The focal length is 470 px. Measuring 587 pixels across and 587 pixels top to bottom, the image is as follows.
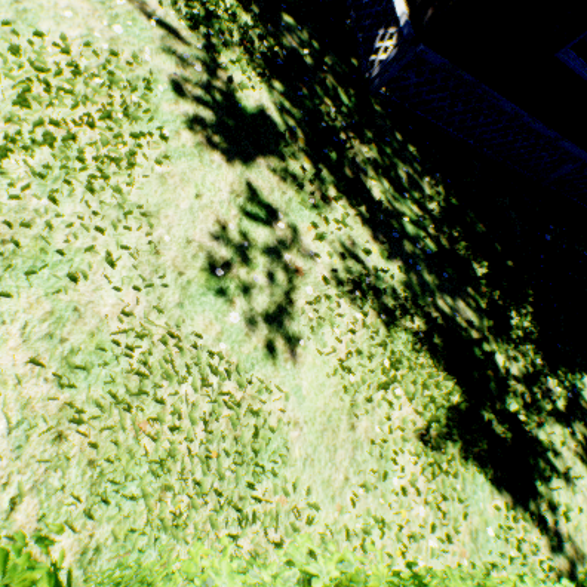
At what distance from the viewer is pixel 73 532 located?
9.74 feet

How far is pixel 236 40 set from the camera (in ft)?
20.7

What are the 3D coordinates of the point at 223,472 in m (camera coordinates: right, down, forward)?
(-0.57, 1.39, 3.72)

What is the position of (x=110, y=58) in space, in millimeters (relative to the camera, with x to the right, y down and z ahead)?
(-1931, -2467, 4672)

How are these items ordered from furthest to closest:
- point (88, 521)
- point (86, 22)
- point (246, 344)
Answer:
point (86, 22) > point (246, 344) > point (88, 521)

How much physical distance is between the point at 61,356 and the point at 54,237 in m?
1.00

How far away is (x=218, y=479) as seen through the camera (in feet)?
12.3

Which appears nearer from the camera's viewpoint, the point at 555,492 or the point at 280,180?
the point at 280,180

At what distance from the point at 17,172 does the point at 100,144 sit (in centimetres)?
88

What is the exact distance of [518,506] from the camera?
5.98 metres

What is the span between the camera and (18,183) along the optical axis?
11.7 feet

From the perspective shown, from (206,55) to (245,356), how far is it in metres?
3.91

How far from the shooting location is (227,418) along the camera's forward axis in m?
4.01

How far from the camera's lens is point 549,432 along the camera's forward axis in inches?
279

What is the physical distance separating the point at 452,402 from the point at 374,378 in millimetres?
1222

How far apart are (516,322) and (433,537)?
3929 millimetres

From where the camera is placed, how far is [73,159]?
3998mm

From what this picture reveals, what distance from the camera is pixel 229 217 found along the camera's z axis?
4.94 meters

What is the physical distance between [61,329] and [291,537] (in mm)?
2454

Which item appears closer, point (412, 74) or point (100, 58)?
point (100, 58)

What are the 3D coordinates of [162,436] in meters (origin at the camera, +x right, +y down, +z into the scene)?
(-1.03, 1.10, 3.59)

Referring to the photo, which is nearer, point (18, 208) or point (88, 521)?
point (88, 521)

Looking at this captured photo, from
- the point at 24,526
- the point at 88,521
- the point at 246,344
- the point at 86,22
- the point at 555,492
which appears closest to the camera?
the point at 24,526
